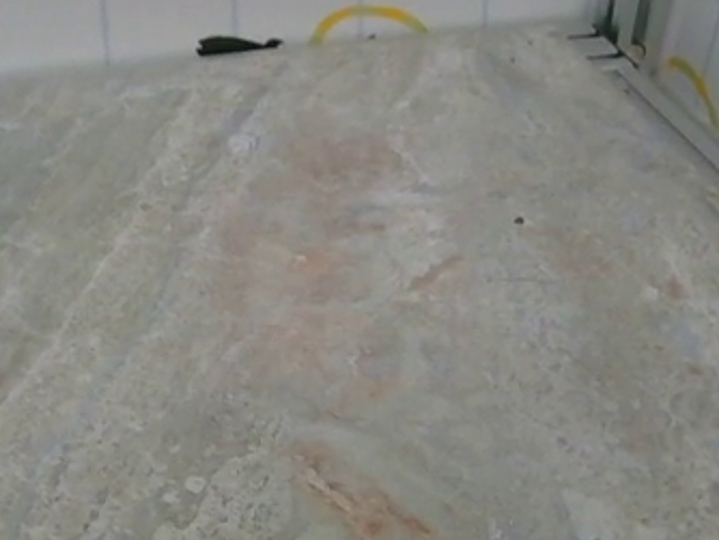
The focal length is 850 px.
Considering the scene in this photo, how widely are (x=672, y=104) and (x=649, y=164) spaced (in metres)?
0.096

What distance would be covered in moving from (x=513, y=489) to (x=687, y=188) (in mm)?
182

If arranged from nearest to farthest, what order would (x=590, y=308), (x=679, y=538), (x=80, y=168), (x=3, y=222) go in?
(x=679, y=538) < (x=590, y=308) < (x=3, y=222) < (x=80, y=168)

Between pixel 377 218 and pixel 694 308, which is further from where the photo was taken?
pixel 377 218

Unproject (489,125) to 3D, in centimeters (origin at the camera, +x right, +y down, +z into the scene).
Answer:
(6.1, -6.8, 40.0)

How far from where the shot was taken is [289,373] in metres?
0.274

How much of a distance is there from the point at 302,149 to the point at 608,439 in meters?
0.196

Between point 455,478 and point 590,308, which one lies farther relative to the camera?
point 590,308

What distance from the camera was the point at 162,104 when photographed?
1.372 ft

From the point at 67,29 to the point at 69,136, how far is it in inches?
4.55

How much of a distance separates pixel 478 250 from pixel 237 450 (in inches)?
4.99

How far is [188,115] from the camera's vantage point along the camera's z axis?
0.408m

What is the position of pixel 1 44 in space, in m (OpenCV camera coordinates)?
(-0.201, -0.127, 0.474)

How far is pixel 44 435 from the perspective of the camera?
0.833 ft

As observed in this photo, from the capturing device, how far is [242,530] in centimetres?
22.8

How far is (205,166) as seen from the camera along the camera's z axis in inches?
14.68

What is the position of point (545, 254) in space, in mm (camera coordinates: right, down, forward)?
(71, -6, 323)

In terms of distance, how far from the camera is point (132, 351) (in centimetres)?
28.2

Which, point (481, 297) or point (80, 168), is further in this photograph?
point (80, 168)

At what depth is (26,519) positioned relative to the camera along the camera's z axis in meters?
0.230

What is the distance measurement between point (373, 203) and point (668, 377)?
0.450ft

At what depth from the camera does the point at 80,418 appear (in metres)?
0.259

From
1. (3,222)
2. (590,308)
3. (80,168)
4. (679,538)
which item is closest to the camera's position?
(679,538)
